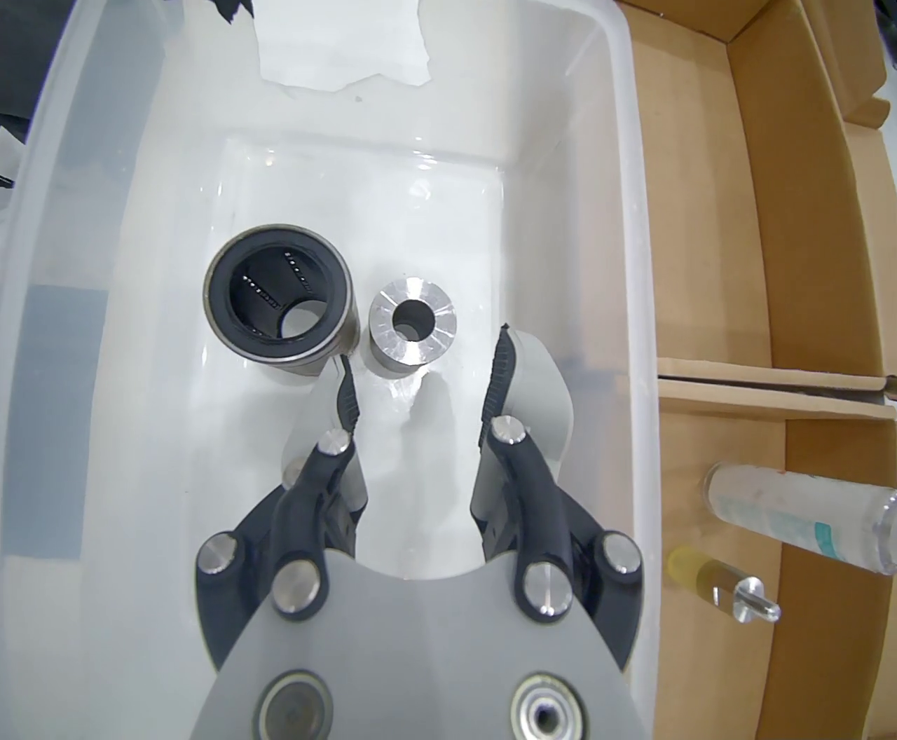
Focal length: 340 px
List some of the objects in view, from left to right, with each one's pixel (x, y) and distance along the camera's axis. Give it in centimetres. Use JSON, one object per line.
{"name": "silver metal cylinder", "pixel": [279, 296], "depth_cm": 16.1}
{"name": "silver metal cylinder", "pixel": [412, 321], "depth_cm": 15.7}
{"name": "clear plastic bin", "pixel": [511, 180], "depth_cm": 21.2}

